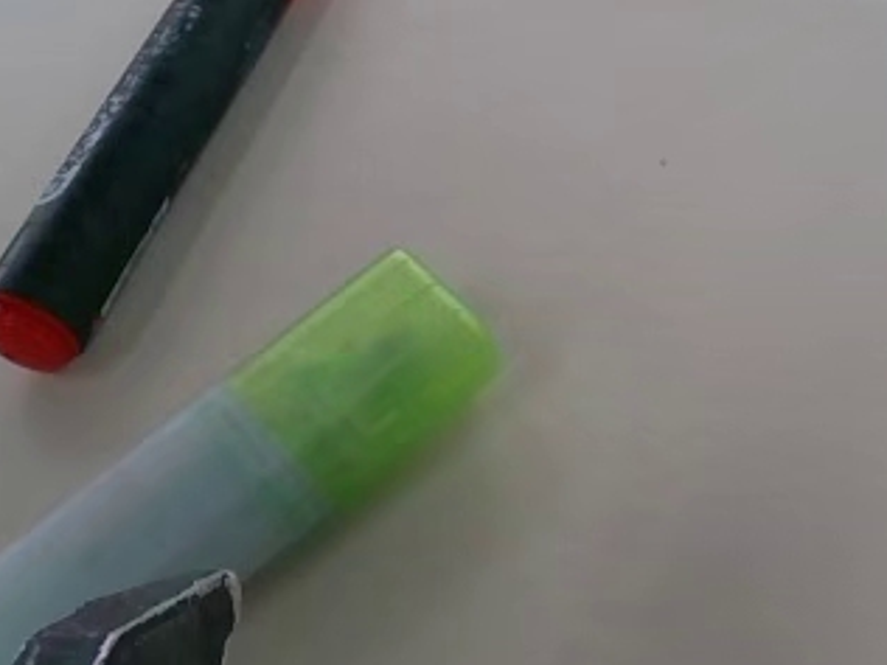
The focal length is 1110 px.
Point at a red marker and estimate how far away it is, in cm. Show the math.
Pixel: (49, 293)
Endpoints: (118, 82), (206, 138)
Span in the image = √((206 − 118)² + (138 − 82)²) = 104 px
True span ≈ 1.8 cm
Depth = focal length × true span / span in the image = 1110 × 1.8 / 104 = 19.2 cm
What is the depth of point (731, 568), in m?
0.146
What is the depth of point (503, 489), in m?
0.161
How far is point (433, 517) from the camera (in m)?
0.161
